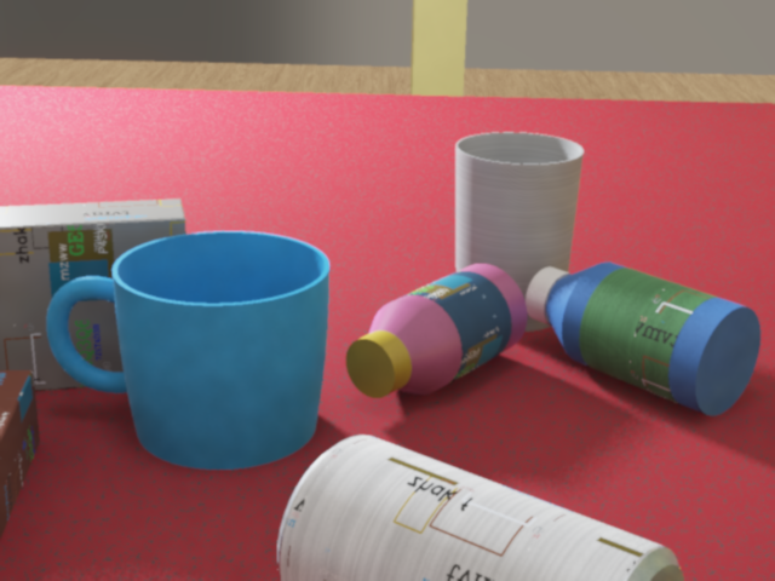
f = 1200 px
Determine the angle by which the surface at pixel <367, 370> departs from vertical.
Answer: Approx. 0°
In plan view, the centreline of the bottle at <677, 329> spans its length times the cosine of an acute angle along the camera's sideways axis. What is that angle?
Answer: Approx. 47°
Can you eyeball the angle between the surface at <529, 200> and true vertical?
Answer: Approx. 2°
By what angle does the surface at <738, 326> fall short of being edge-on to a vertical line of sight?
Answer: Approx. 0°
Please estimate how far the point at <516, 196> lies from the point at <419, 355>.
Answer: Approx. 12.1cm
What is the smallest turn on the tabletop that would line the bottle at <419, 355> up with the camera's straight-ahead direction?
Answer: Approx. 38°
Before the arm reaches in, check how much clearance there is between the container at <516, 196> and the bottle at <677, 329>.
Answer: Approx. 0.7cm
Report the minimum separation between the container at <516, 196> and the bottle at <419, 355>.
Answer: Approx. 2.2cm
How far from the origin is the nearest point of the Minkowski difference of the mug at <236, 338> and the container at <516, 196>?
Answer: Approx. 12.6cm
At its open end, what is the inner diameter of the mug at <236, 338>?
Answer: Approx. 9.2cm
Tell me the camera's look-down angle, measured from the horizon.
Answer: Approx. 21°
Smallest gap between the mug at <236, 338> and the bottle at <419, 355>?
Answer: Approx. 1.4cm
